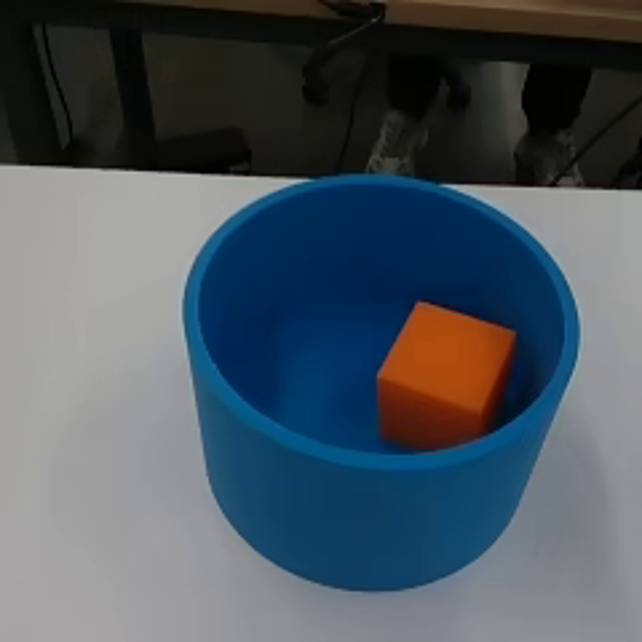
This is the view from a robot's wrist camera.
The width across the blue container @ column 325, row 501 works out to 14.4 cm.
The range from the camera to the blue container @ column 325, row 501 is 31.0 cm.
